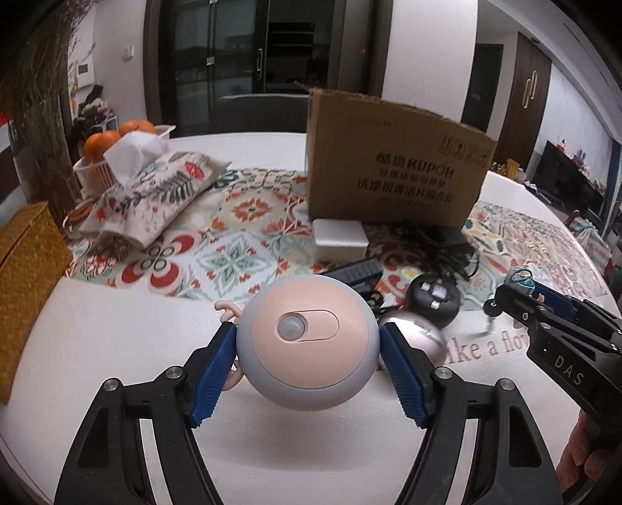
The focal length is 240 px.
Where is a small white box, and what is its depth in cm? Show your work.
Location: (340, 241)
Opposite edges: (313, 239), (368, 243)
Size in the image = sqrt((368 - 313)^2 + (243 - 239)^2) = 55 px
Real size: about 5.5 cm
Distance from the camera = focal length * real size / size in the image = 240 * 5.5 / 55 = 24.0 cm
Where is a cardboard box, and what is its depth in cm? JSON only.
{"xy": [383, 162], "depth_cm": 23.2}
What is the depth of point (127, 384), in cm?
12.9
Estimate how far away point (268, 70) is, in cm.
243.6
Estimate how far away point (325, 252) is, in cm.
23.2
